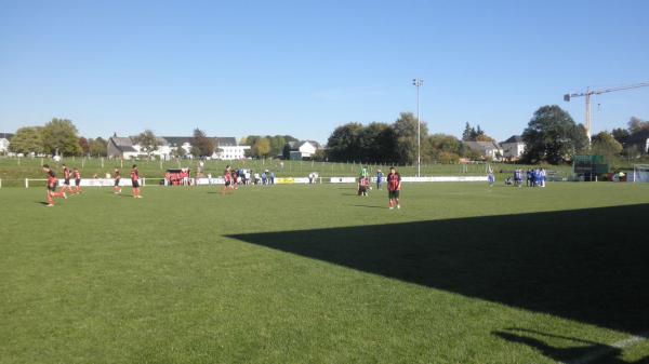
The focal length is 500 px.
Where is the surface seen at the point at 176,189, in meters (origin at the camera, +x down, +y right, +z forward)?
(0.62, -12.04, 40.44)

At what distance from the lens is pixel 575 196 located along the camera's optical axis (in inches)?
1239

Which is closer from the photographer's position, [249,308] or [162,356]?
[162,356]

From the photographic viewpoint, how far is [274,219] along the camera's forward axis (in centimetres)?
1712

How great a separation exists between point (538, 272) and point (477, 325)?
3507 millimetres

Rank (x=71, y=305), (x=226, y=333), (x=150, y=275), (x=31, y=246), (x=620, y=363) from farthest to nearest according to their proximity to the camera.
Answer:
1. (x=31, y=246)
2. (x=150, y=275)
3. (x=71, y=305)
4. (x=226, y=333)
5. (x=620, y=363)

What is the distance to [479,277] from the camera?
8500mm

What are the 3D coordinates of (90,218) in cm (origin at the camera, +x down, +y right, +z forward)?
(129, -819, 1734)

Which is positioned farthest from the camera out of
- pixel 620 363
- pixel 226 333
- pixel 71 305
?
pixel 71 305

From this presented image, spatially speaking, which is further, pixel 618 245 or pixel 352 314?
pixel 618 245

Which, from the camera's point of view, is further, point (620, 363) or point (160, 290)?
point (160, 290)

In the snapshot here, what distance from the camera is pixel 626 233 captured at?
1377cm

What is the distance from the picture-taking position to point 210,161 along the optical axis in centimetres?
7562

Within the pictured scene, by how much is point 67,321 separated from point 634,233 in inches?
554

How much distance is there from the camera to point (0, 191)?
3559 centimetres

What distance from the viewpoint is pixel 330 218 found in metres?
17.5

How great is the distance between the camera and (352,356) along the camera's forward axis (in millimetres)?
4996

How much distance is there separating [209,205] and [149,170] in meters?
41.1

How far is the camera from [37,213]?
63.4 feet

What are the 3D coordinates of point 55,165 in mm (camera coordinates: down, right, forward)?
(-1887, -31260, 57656)

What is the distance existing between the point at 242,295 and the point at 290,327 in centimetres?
169

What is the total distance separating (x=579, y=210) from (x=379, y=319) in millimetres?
18303

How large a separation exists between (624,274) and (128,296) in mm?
8192
